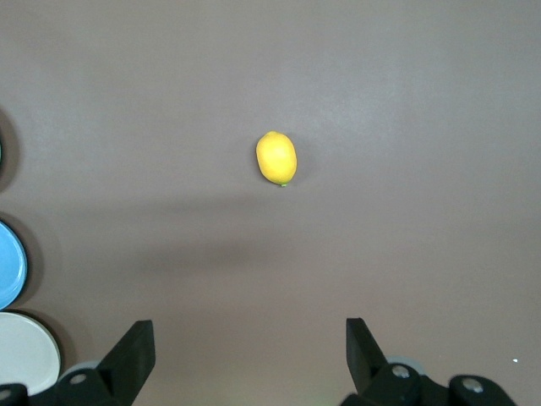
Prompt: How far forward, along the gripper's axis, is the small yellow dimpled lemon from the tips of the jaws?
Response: About 0.362 meters along the axis.

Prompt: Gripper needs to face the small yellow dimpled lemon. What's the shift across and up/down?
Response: Correction is 0.018 meters to the right and 0.103 meters up.

